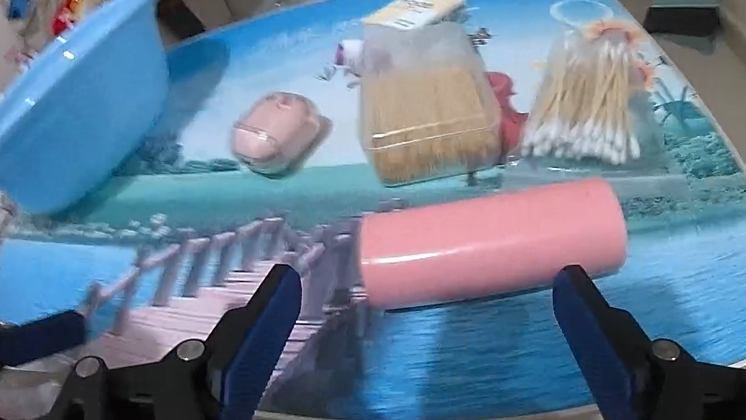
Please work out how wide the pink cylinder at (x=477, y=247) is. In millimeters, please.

33 mm

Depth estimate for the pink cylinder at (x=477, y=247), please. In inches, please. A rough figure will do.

5 in

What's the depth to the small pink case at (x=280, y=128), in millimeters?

186 mm

